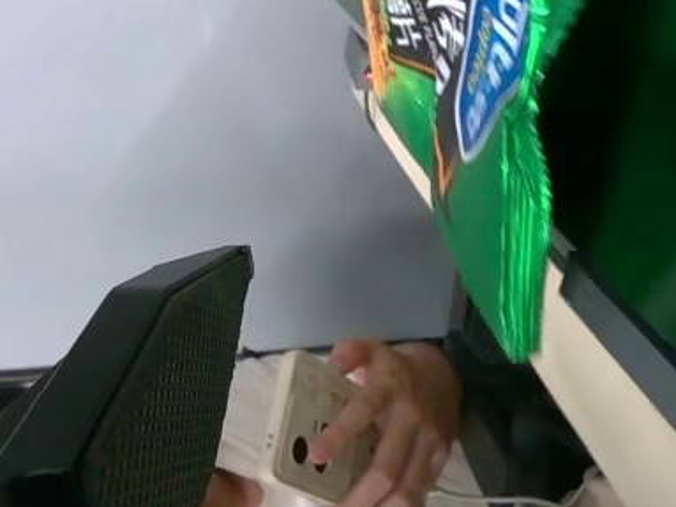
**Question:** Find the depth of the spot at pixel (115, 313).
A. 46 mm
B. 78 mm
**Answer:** B. 78 mm

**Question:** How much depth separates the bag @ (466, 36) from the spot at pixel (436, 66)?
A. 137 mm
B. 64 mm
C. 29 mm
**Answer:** C. 29 mm

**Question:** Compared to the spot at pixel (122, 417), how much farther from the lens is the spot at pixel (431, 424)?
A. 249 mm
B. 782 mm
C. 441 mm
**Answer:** C. 441 mm

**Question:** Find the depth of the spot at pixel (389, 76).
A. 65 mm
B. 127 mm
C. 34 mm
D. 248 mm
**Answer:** D. 248 mm

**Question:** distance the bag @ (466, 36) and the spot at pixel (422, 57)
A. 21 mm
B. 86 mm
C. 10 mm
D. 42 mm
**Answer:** D. 42 mm

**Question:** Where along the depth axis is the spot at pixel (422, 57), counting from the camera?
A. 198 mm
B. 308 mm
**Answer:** A. 198 mm

